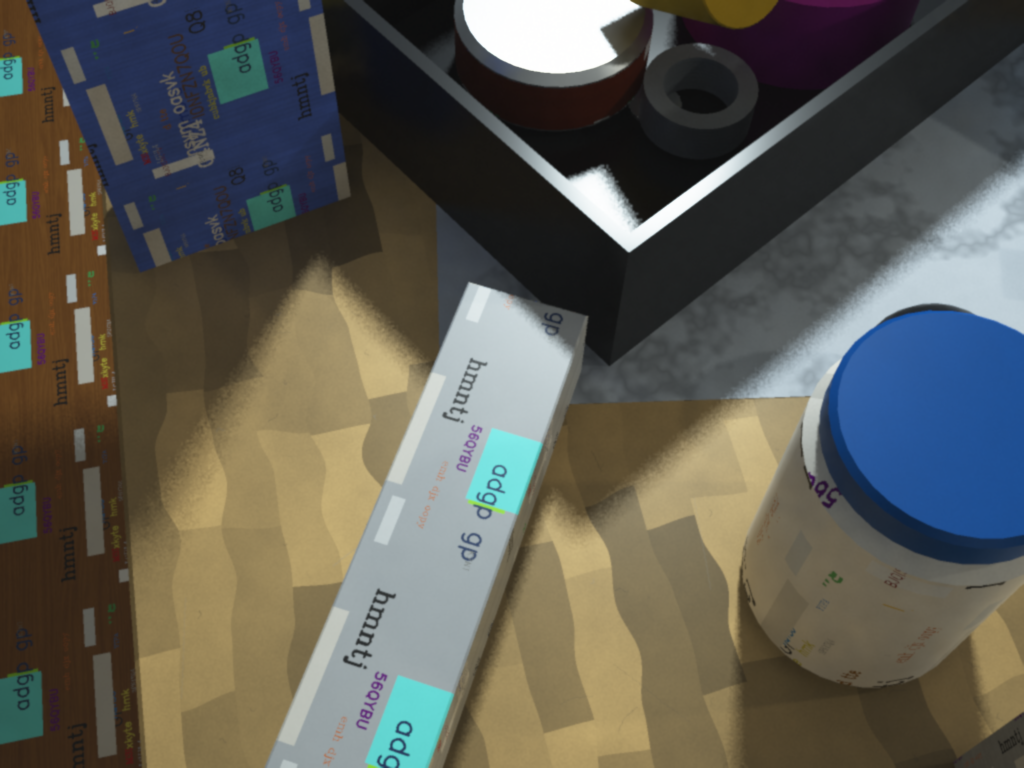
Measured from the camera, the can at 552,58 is 50.7cm away.
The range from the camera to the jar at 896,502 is 32.0cm.
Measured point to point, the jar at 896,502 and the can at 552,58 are 26.2cm apart.
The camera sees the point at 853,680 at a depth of 40.8cm.
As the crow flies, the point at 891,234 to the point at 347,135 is 23.5cm.
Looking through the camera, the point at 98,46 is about 39.9cm away.
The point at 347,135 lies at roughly 53.6cm from the camera.
